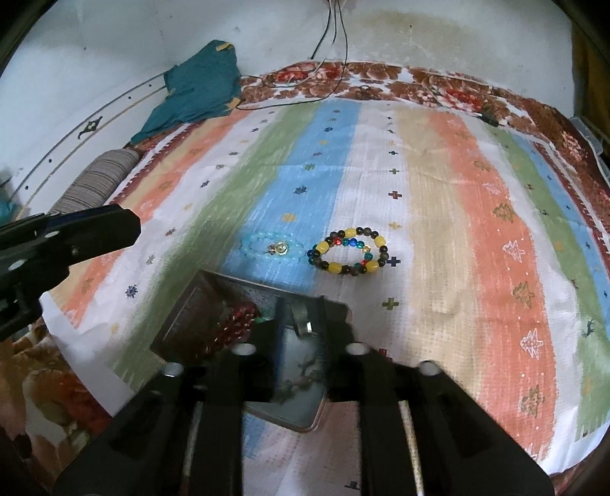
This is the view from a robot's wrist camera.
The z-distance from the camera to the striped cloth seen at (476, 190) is 30 cm.
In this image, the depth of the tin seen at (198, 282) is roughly 20 cm.
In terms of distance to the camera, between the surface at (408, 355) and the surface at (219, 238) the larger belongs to the surface at (219, 238).
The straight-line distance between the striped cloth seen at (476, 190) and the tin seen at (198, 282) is 42 cm.
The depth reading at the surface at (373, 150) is 40 cm.
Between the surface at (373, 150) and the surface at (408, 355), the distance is 36 cm.
